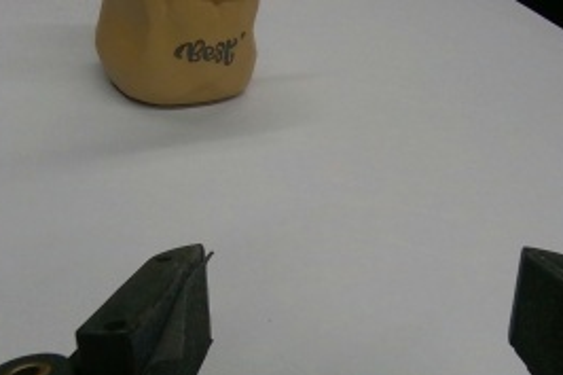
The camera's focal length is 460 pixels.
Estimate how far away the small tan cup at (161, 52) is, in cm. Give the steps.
Actual span ≈ 8.1 cm
Edges: (98, 52), (255, 52)
Apparent span = 255 − 98 = 157 px
Distance = focal length × actual span ÷ apparent span = 460 × 8.1 ÷ 157 = 23.7 cm
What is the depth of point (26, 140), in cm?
19.6
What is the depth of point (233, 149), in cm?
23.2
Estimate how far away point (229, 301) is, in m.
0.17
